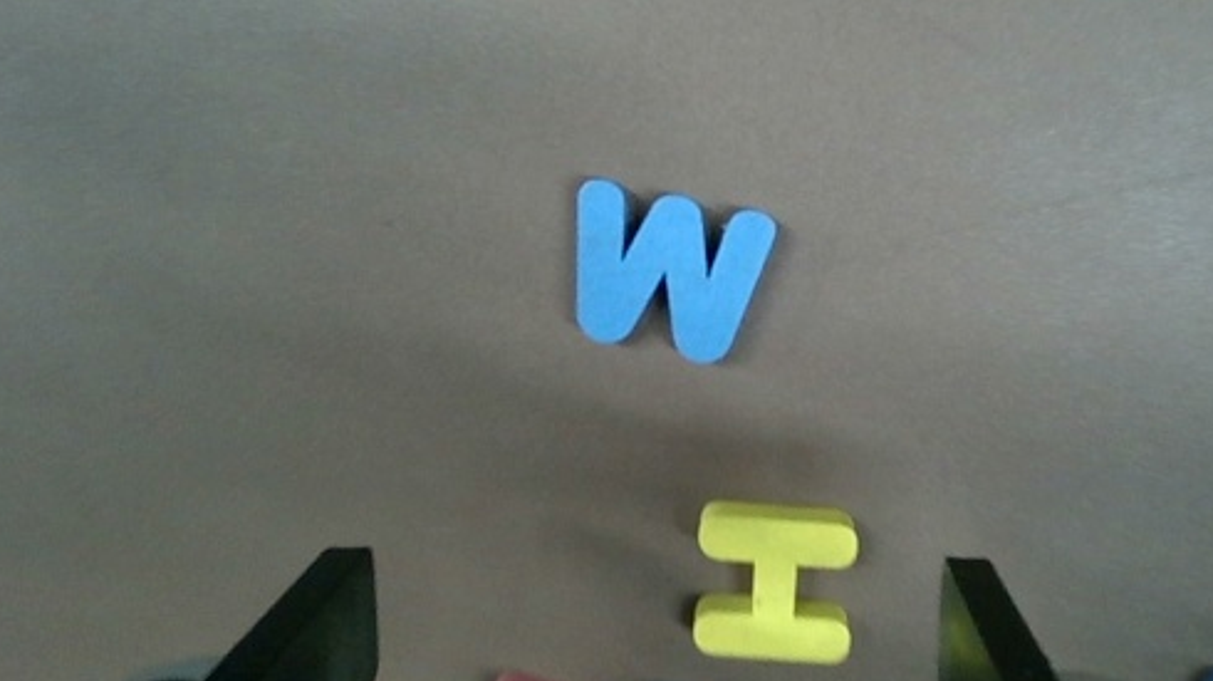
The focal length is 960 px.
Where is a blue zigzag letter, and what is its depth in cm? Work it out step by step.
Location: (617, 281)
Edges: (577, 255), (754, 292)
Span in the image = sqrt((754 - 577)^2 + (292 - 255)^2) = 181 px
Real span: about 3.5 cm
Distance = focal length * real span / span in the image = 960 * 3.5 / 181 = 18.6 cm
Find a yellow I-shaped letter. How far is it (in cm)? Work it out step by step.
Location: (771, 625)
Edges: (769, 657), (780, 507)
Span in the image = sqrt((780 - 769)^2 + (657 - 507)^2) = 150 px
Real span: about 3.1 cm
Distance = focal length * real span / span in the image = 960 * 3.1 / 150 = 19.8 cm
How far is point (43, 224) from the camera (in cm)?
19.5
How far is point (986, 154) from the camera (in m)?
0.19
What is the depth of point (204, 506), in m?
0.20
